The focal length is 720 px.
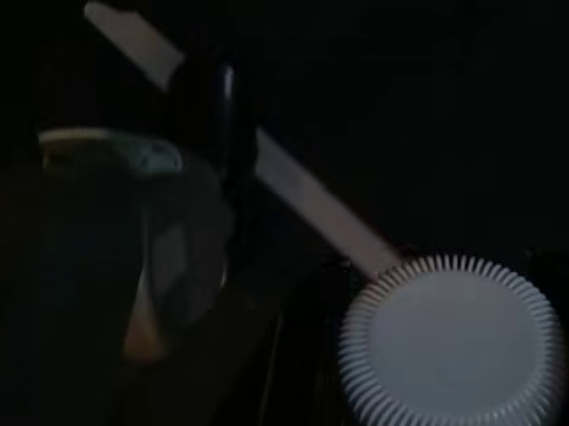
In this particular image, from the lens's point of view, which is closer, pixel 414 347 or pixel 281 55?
pixel 414 347

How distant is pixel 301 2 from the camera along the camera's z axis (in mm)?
578

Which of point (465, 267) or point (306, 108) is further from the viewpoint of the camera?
point (306, 108)

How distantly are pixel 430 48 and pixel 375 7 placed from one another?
0.187 feet

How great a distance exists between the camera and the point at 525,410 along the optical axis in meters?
0.08

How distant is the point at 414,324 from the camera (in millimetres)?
85

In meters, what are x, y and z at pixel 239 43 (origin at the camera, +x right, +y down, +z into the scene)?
(-0.036, -0.140, 0.590)

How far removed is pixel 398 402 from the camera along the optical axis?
0.08 metres

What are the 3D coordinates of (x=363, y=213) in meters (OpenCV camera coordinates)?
(0.069, -0.001, 0.617)

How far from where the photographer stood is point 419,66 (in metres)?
0.58

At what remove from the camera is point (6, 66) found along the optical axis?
24.07 inches

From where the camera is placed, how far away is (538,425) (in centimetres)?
7.6

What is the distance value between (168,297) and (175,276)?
12 millimetres

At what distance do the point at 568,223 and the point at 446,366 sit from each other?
0.58 metres

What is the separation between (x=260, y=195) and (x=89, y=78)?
169 millimetres

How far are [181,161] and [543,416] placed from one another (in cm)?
29.7

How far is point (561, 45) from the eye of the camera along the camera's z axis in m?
0.58

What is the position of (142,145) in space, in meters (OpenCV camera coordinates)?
(-0.062, -0.030, 0.325)

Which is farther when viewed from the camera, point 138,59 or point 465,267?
point 138,59

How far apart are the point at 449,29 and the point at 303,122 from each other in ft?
0.48

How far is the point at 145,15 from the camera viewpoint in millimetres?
591
